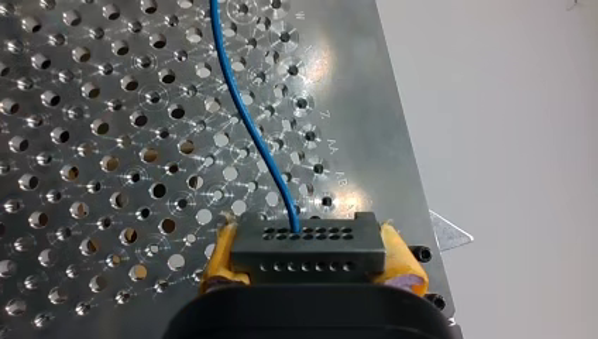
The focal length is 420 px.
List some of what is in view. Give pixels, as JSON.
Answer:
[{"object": "black connector", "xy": [306, 262]}, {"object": "blue cable", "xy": [247, 120]}]

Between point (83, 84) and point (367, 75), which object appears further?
point (367, 75)

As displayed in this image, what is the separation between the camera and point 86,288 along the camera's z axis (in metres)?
0.22

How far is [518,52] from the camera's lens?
0.30m

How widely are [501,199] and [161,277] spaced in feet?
0.73

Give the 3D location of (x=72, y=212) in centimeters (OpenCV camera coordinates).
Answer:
(-11.9, 1.6, 22.3)

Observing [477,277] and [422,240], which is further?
[477,277]

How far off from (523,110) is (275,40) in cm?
17.9

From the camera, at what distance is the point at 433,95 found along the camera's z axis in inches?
11.00

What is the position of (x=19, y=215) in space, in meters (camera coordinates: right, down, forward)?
(-0.144, 0.017, 0.217)

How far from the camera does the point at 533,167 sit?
297 mm

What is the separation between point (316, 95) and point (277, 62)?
3.0cm

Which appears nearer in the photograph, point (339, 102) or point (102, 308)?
point (102, 308)

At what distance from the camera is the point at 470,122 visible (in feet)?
0.94

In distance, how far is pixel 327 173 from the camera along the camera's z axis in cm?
25.2

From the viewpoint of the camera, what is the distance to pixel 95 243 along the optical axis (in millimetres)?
224

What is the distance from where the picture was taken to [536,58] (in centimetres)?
30.0

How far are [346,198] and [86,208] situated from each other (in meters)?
0.14
